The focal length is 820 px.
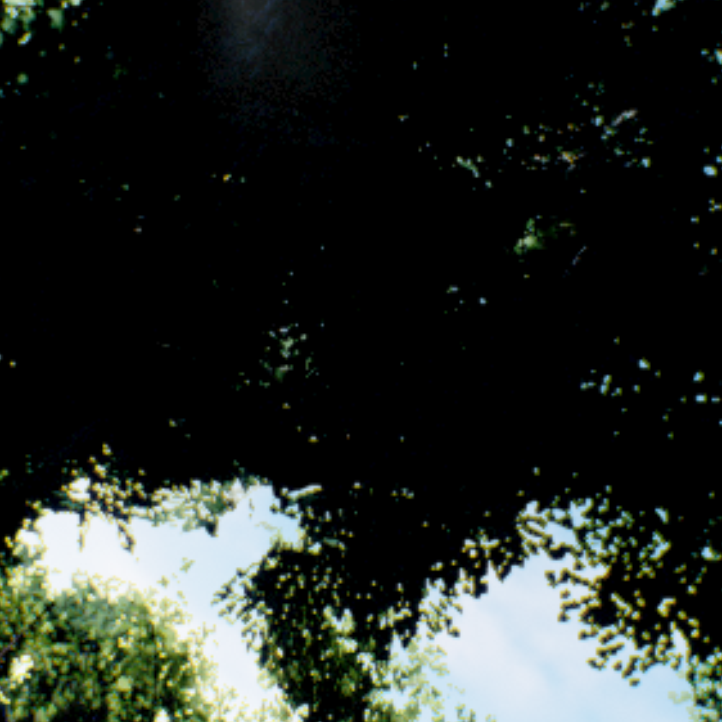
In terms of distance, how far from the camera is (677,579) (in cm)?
1733

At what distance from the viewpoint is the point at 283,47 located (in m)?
15.9

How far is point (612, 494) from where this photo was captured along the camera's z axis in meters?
19.7

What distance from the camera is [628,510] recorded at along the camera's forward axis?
64.2ft

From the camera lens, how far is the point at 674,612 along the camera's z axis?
60.2ft

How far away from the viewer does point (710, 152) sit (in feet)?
58.6

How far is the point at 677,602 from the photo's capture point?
688 inches

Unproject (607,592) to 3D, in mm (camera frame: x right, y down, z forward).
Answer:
(5626, 5127, 19289)

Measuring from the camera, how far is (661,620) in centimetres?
1836

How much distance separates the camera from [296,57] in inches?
638

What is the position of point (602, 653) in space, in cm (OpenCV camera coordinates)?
(555, 657, 1958)
